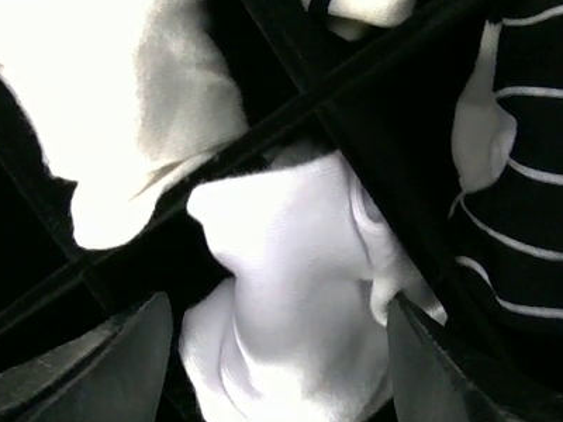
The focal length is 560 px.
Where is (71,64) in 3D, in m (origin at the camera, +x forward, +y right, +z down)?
(0.135, -0.050, -0.035)

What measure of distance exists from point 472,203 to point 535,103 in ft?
0.089

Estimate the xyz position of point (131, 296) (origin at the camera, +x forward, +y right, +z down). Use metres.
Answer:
(0.148, -0.040, 0.023)

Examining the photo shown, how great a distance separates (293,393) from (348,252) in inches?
1.65

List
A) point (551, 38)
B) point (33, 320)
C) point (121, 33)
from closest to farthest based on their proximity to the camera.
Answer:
point (551, 38) → point (121, 33) → point (33, 320)

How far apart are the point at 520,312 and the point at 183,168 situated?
88mm

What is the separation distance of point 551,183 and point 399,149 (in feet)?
0.130

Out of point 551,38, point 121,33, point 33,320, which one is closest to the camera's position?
point 551,38

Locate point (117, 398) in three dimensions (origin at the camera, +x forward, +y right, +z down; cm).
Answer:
(10.7, -3.2, 3.7)

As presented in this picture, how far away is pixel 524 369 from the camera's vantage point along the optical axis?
0.417 ft

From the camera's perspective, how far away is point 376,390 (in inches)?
5.71

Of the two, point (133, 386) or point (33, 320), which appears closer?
point (133, 386)

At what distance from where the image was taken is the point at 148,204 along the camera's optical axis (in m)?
0.135

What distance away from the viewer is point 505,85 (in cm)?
12.0

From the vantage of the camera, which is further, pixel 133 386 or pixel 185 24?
pixel 185 24

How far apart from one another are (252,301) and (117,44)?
6.8 centimetres

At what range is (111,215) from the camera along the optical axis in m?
0.138

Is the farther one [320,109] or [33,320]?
[33,320]

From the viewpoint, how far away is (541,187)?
114mm

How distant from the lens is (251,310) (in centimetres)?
13.3

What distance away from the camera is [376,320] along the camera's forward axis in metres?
0.142

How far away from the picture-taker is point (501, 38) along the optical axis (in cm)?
12.3
